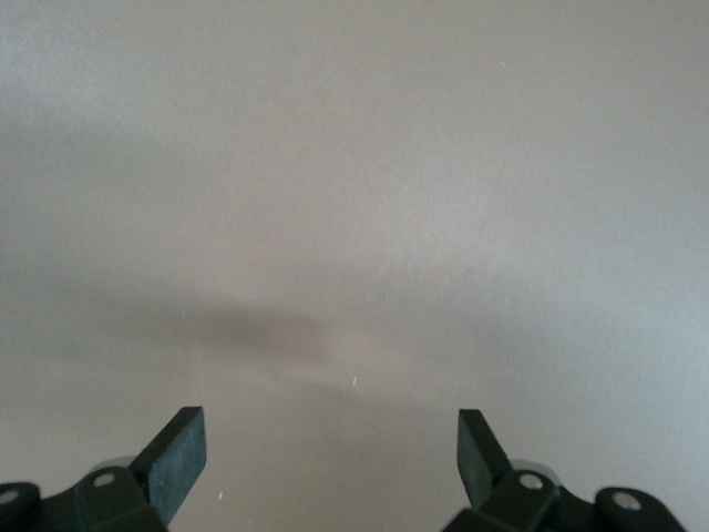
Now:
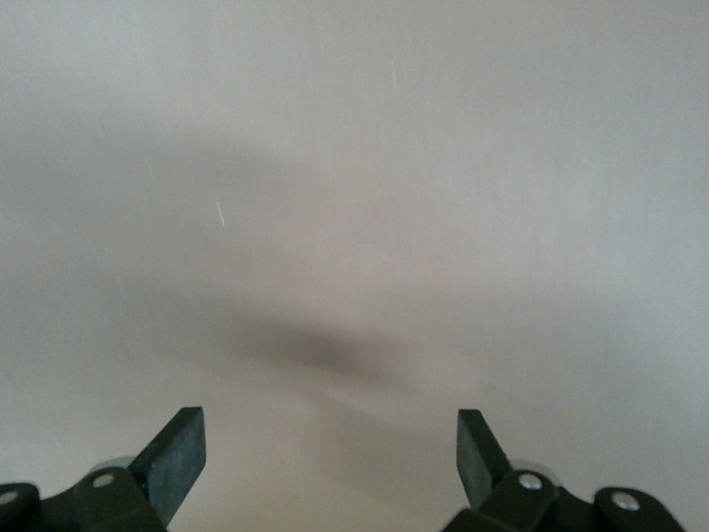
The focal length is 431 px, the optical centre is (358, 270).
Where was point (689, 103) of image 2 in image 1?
[556, 373]
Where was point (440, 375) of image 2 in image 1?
out of view
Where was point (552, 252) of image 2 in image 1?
hidden
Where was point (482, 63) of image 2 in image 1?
[417, 365]
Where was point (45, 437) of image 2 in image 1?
out of view
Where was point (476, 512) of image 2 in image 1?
on the gripper
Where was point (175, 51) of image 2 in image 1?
[178, 381]
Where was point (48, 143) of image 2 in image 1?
[63, 462]
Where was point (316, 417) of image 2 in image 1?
out of view
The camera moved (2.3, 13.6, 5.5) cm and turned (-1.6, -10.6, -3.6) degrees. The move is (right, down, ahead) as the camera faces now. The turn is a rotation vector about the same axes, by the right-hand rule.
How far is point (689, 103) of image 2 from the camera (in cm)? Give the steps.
Match in image 1: (556, 373)
Lens distortion: small
Corrected for the turn = (556, 373) rotated by (1.6, 10.6, 3.6) degrees = (653, 387)
Parallax in y = 387 - 103 = 284 px
Pixels from centre = 387 - 270 = 117 px
Depth = (focal length · move down - pixels from centre · move ahead) / parallax = (431 · 13.6 - 117 · 5.5) / 284 = (5861.6 - 643.5) / 284 = 5218.1 / 284 = 18.4 cm
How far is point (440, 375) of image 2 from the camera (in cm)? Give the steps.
Match in image 1: out of view, so can't triangulate
Depth ≈ 20.8 cm
